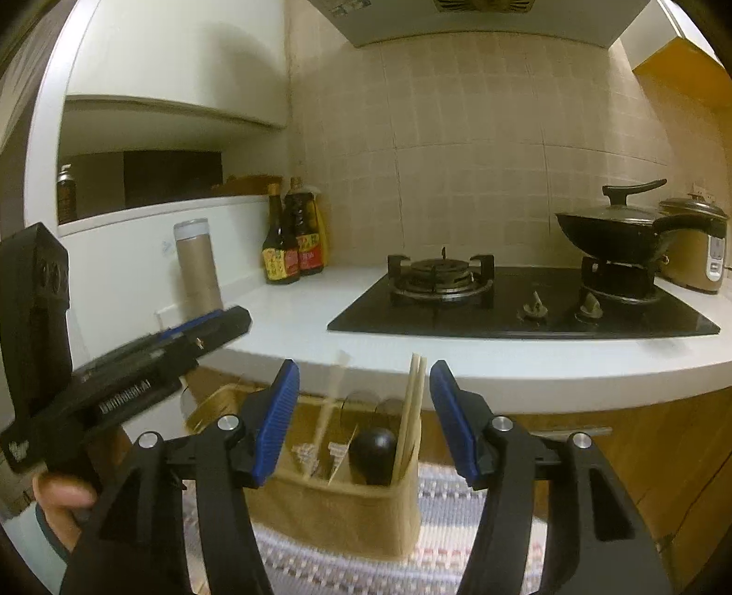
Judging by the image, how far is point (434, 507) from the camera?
229 mm

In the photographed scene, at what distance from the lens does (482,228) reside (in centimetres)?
76.3

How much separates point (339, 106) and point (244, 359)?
80.8 centimetres

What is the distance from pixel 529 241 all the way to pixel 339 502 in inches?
32.09

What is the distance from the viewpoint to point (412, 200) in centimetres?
80.7

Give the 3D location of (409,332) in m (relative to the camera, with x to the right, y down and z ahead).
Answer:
(0.060, 0.048, 0.391)

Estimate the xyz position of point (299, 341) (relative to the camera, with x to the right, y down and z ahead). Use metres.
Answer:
(-0.097, 0.063, 0.405)

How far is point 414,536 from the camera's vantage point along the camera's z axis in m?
0.192

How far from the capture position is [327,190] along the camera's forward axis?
879 mm

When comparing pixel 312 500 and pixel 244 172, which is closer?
pixel 312 500

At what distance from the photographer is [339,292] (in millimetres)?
628

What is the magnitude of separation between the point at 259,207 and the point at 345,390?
62.2cm

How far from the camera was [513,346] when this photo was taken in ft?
1.054

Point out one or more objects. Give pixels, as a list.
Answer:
- striped woven mat (442, 545)

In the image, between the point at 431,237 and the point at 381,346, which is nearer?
the point at 381,346

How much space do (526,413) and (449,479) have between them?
11.4 centimetres

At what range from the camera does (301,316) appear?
0.504 metres

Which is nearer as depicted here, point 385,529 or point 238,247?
point 385,529
